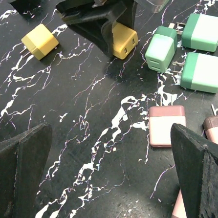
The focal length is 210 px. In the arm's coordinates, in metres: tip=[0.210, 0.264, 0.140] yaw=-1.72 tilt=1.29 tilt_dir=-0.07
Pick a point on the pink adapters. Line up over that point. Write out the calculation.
Pink adapters: at (165, 125)
Spot straight below the gripper: (140, 155)
Offset right in the image ≈ 0.034 m
Offset up in the image ≈ 0.027 m
Image right, in the arm's axes = (cos(yaw), sin(yaw)) = (cos(-1.72), sin(-1.72)) = (-0.149, -0.989)
Image up, in the arm's axes = (-sin(yaw), cos(yaw)) = (0.989, -0.149)
Move = offset right × image right + offset up × image up = 0.034 × (-0.149, -0.989) + 0.027 × (0.989, -0.149) = (0.022, -0.038) m
Goal = tip + move = (0.210, 0.264) + (0.022, -0.038) = (0.232, 0.226) m
Length of the move = √(0.022² + (-0.038)²) = 0.044 m
Lined up to begin with (within 0.02 m)? 0.044 ≥ 0.02, so no
